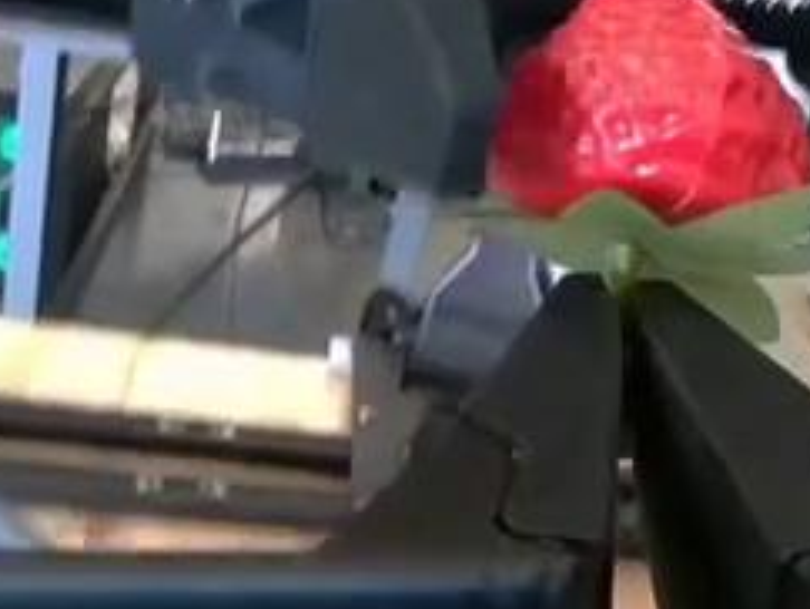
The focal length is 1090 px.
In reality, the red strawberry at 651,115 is 0.030 m wide.
